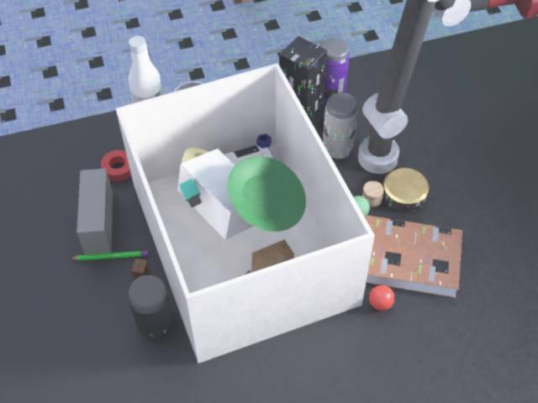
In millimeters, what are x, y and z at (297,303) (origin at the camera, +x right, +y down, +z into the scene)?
(46, 166, 1291)

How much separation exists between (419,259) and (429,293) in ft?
0.20

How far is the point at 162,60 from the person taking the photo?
107.53 inches

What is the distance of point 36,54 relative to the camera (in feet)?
9.04

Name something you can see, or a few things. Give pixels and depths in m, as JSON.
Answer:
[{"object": "cylinder", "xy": [373, 193], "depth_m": 1.492}, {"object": "jar", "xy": [335, 66], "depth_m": 1.557}]

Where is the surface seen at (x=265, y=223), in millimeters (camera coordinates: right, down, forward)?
(-6, 36, 1295)

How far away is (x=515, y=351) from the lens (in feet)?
4.38

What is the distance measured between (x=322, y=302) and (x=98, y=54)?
1718mm

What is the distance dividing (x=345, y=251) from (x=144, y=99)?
550 mm

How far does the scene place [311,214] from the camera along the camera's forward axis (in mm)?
1500

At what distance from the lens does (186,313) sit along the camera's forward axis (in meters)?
1.25

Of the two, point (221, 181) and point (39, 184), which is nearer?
point (221, 181)

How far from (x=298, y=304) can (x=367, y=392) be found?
0.601 ft

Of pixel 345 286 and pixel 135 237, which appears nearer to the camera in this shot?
pixel 345 286

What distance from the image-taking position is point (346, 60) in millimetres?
1561

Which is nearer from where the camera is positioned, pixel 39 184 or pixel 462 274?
pixel 462 274

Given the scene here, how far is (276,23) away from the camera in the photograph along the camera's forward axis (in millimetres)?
2841

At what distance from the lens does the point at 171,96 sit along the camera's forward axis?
4.547 ft
